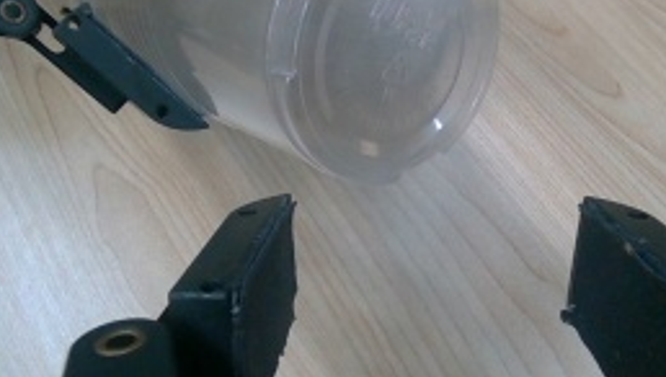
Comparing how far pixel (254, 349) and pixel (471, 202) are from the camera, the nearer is pixel (254, 349).
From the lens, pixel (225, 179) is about 25 cm away.
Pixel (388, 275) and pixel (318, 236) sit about 3 cm from each other.
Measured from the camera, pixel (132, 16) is 14 cm away.
